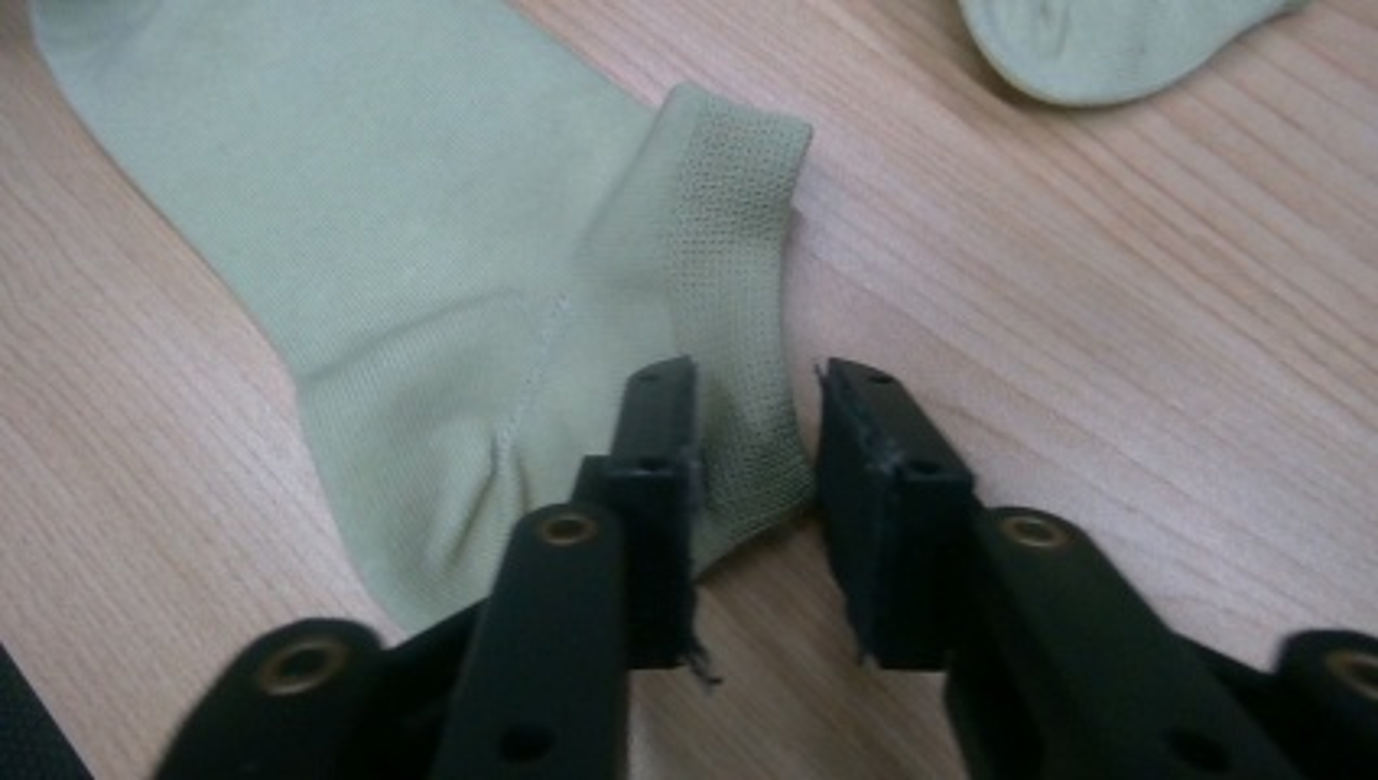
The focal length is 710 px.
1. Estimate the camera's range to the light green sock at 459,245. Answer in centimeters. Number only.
12.5
